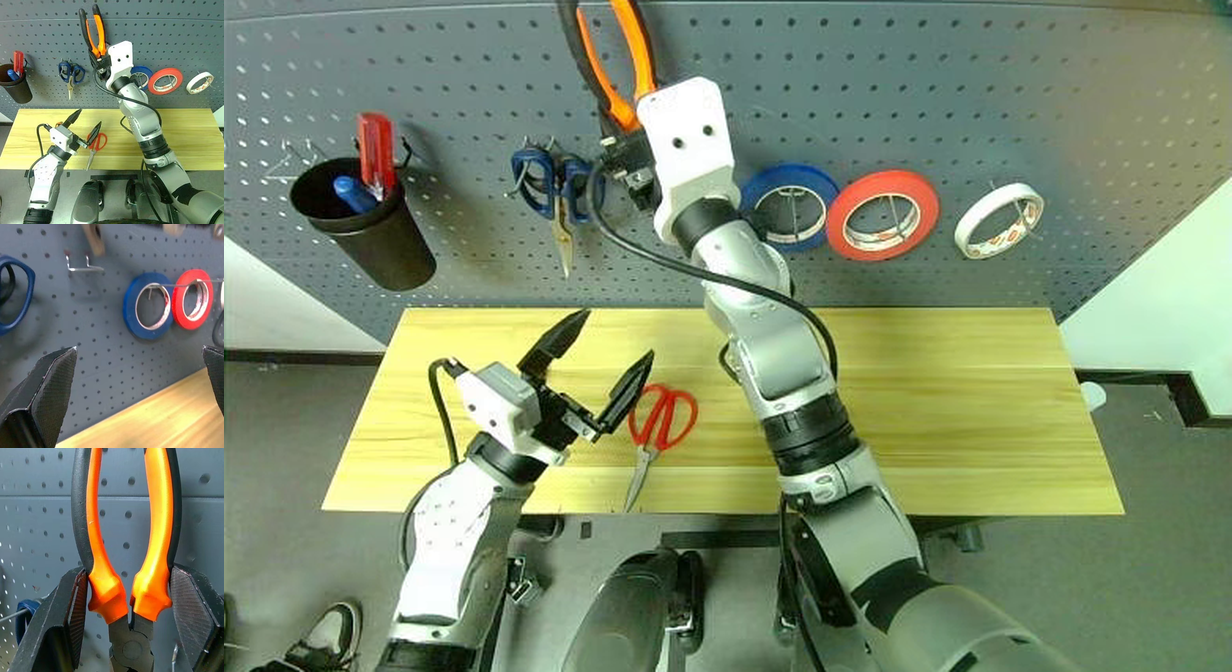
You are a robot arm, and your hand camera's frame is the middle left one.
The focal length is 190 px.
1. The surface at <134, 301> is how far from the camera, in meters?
0.291m
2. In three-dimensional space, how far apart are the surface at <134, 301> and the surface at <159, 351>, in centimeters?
13.9cm
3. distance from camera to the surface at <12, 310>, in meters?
0.223m
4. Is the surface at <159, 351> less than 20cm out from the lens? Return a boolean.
False
